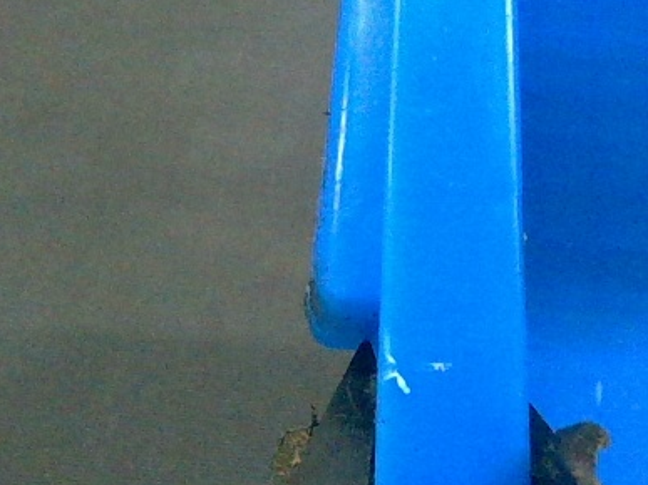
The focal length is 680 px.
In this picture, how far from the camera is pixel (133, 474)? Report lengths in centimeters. 36.5 cm.
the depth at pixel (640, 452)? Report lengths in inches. 8.5 in.
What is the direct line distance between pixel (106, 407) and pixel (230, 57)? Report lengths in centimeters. 41.8 cm.
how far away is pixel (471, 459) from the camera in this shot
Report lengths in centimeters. 7.0 cm.
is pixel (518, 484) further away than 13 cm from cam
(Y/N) N.
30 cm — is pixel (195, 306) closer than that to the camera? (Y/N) N.
